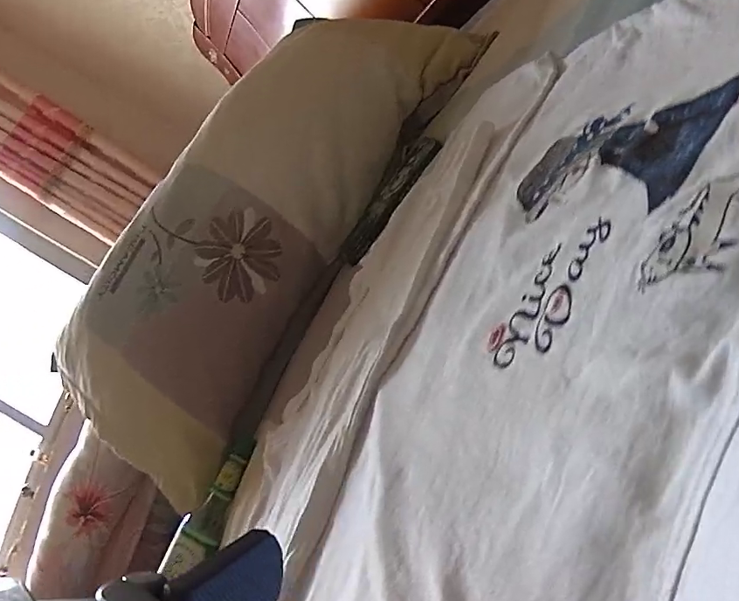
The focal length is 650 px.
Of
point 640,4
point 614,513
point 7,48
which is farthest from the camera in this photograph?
point 7,48

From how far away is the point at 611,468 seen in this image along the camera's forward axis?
177 millimetres

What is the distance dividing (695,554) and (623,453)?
0.046 metres

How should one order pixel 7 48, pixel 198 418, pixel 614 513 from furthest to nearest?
pixel 7 48 > pixel 198 418 > pixel 614 513

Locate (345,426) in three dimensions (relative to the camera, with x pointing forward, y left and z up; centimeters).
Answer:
(39.3, 1.5, -7.6)

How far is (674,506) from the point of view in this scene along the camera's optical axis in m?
0.148

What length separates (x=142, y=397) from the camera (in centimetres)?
71.2

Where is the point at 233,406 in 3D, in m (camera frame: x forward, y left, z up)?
(0.716, 0.155, -0.115)

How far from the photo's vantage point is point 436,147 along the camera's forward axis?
0.668 m

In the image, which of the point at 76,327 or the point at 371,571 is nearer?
the point at 371,571

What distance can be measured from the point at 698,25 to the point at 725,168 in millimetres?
132

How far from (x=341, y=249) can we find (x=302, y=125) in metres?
0.156

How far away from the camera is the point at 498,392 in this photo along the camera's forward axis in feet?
0.868

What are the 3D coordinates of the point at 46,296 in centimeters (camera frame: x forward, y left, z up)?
(258.2, 140.9, 5.6)

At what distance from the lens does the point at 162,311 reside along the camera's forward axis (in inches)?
28.52

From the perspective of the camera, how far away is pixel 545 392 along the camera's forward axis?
0.767 ft

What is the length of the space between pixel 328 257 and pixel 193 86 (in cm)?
180.4

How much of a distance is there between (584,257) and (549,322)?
1.27 inches

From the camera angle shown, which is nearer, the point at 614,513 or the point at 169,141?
the point at 614,513

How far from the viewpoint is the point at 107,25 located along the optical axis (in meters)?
2.116

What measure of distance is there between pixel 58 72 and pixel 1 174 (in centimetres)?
51.8

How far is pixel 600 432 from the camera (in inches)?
7.54
